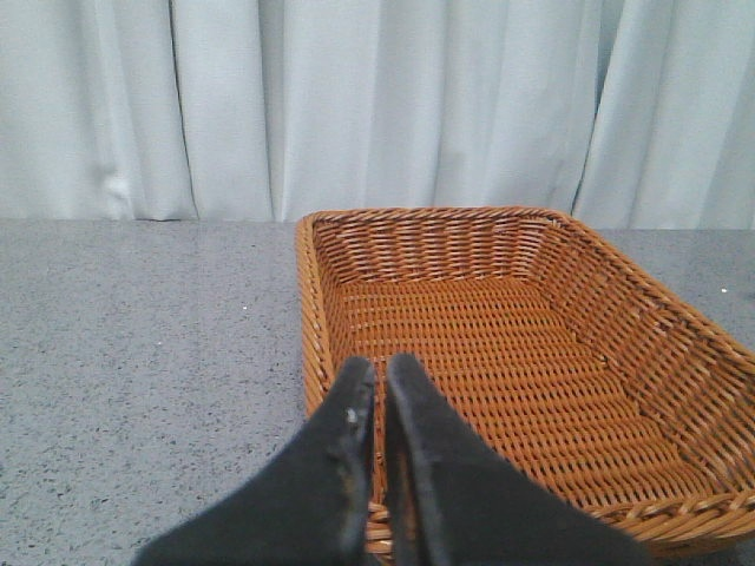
For the fingertips to be even with the brown wicker basket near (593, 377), the arm must advance 23.5 centimetres.
The sideways correction needed to align the end effector with the brown wicker basket is 14.6 centimetres right.
